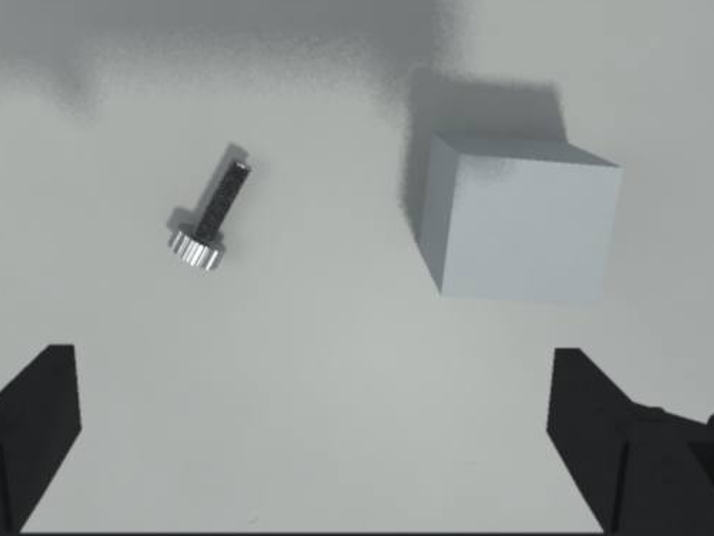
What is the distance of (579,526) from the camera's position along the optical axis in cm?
33.7

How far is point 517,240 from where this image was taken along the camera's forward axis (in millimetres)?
244

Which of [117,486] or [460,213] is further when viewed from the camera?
[117,486]

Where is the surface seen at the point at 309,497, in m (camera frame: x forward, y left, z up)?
(0.326, 0.019, -0.093)

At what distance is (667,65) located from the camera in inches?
11.22

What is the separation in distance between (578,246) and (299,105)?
0.106 meters

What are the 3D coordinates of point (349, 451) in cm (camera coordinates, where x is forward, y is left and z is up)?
(32.1, 0.3, -7.3)

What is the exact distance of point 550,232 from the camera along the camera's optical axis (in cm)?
24.4

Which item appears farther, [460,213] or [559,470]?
[559,470]

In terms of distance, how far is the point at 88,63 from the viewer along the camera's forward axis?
0.899 ft

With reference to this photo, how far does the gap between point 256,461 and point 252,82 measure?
14.7 centimetres

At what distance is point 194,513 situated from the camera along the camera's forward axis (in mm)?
325

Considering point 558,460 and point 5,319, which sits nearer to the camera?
point 5,319

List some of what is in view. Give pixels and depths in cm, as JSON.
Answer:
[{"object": "bolt", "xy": [210, 223], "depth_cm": 27.9}]

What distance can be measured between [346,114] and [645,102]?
10.5 centimetres

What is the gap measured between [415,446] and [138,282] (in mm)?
125

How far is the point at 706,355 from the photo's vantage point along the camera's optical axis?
31.7 cm

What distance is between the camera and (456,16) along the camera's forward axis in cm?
27.6
